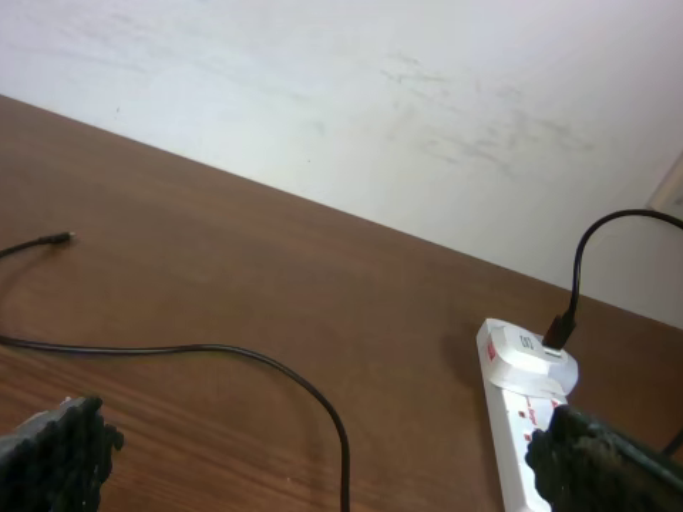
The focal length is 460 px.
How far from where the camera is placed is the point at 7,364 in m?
0.275

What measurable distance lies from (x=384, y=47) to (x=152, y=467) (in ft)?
1.580

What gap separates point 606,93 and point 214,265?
0.473 m

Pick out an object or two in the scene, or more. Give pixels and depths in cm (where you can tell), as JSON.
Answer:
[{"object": "socket", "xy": [518, 406], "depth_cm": 35.1}, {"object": "white wall", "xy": [376, 100], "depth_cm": 56.2}, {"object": "cable", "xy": [162, 349]}]

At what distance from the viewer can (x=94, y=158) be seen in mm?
542

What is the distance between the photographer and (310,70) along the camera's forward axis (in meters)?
0.555

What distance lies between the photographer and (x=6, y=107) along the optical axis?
58.6 cm

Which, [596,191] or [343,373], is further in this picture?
[596,191]

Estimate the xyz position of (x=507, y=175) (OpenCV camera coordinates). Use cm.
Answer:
(20.8, -10.1, 58.5)

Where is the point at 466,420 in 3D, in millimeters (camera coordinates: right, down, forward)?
(97, 128, 361)

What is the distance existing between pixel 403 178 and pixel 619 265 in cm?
31.2

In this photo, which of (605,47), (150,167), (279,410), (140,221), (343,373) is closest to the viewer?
(279,410)

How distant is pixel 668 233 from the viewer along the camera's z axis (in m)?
0.595

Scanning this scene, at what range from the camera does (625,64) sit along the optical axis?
0.512 m

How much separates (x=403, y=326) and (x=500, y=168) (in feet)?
0.863

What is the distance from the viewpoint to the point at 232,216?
52.3 cm

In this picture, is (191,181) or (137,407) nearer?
(137,407)

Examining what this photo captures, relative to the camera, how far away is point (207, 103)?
0.589 metres
